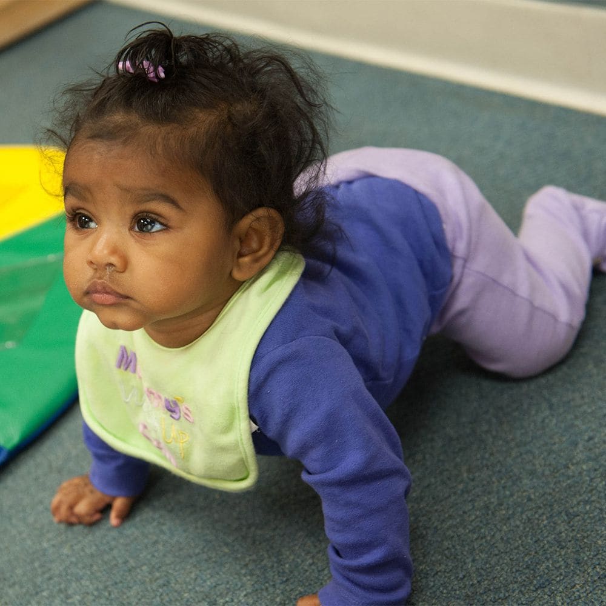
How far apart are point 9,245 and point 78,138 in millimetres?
802

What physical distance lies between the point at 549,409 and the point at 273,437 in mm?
418

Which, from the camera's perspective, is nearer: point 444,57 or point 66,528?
point 66,528

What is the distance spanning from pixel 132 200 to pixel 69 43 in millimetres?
1795

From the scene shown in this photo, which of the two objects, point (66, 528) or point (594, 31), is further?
point (594, 31)

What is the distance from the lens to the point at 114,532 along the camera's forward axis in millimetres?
996

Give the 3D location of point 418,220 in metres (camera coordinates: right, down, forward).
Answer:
(0.13, -0.09, 0.94)

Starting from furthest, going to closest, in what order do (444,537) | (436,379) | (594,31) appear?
(594,31)
(436,379)
(444,537)

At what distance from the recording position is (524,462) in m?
0.97

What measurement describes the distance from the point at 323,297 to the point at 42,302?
2.24 feet

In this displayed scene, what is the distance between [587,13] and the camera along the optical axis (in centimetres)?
146

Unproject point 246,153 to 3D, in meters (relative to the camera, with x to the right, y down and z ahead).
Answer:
(-0.05, -0.13, 0.70)

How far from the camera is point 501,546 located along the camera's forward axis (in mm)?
881

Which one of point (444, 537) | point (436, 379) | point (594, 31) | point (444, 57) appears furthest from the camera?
point (444, 57)

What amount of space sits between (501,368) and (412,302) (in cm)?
21

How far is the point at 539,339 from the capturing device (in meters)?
1.03

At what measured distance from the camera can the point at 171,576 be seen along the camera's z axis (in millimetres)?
931

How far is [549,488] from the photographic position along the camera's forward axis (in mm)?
930

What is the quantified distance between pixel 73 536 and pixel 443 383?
505 mm

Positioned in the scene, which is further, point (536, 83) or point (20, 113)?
point (20, 113)

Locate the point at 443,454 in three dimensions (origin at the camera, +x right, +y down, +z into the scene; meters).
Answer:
(0.17, 0.18, 1.00)

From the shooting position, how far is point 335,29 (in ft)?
6.46

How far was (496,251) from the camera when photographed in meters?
1.00
